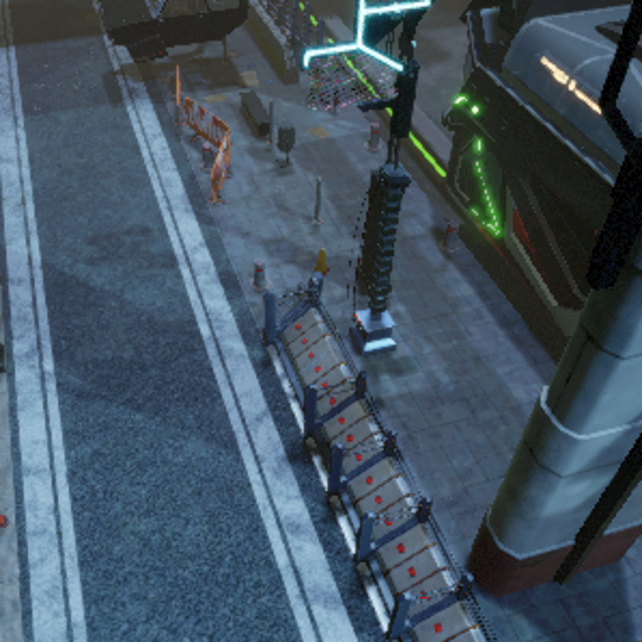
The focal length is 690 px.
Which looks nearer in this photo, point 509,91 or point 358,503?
point 358,503

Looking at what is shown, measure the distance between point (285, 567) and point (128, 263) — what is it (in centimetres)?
781

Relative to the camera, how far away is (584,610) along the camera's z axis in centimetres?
944

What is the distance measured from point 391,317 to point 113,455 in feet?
18.1

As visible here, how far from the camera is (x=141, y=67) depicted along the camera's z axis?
2158cm

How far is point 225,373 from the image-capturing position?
12460 millimetres

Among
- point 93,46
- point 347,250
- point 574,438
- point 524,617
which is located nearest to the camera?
point 574,438

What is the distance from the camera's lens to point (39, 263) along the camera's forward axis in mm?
14588

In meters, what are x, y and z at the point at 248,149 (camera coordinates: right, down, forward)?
(-1.92, -4.27, 18.25)

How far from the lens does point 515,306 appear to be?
1539 centimetres

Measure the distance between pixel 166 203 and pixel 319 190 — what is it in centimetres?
369

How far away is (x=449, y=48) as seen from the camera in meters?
25.7

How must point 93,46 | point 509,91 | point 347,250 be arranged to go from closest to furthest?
point 509,91 → point 347,250 → point 93,46

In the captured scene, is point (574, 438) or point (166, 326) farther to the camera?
point (166, 326)

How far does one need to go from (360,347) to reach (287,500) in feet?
11.5

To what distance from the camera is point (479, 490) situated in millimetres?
10841

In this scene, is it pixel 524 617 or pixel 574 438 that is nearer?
pixel 574 438

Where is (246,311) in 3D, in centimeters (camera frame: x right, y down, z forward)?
(-151, -13, 1372)

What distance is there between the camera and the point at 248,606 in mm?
9197

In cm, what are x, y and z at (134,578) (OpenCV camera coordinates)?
(-270, 374, 941)

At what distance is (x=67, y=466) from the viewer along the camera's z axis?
1079cm

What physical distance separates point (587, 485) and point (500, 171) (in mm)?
8386

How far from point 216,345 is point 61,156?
26.7ft
